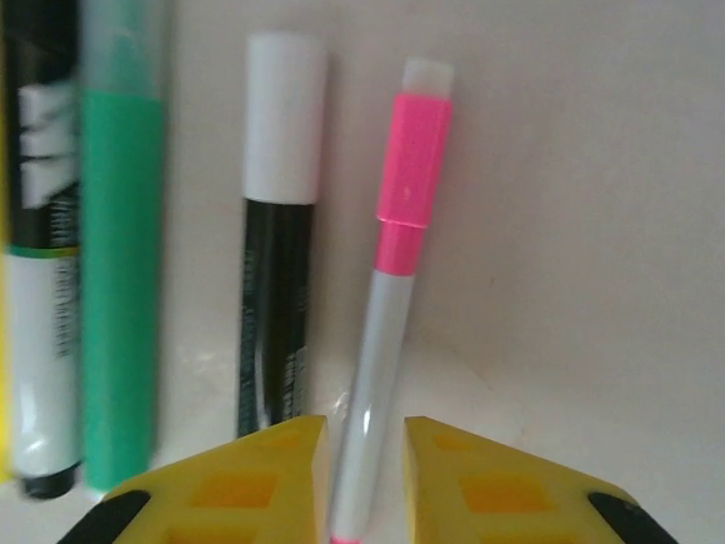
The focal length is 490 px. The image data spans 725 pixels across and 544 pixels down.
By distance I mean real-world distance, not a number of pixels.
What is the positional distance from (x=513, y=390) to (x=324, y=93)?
3.03 inches

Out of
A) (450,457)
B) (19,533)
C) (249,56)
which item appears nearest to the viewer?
(450,457)

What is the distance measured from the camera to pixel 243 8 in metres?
0.101

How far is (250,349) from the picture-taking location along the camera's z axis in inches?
4.14

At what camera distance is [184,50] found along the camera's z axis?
0.342 feet

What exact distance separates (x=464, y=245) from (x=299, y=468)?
58mm

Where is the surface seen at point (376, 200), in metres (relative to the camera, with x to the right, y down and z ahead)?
(0.003, -0.015, 0.106)

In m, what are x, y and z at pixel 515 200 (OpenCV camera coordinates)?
(0.032, -0.015, 0.102)

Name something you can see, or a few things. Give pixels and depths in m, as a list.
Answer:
- black pen (275, 315): 0.103 m
- white cap (284, 114): 0.093 m
- pink cap (414, 170): 0.093 m

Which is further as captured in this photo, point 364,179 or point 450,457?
point 364,179

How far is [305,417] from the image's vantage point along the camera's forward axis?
0.291 feet

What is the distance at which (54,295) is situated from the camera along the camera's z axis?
0.110 meters

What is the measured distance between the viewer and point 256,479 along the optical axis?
71 mm

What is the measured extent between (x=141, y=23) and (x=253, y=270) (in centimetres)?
5.5

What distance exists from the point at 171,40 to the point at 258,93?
28 millimetres

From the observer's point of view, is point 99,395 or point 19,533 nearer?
point 99,395

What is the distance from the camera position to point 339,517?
0.392ft

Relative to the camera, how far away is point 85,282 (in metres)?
0.107
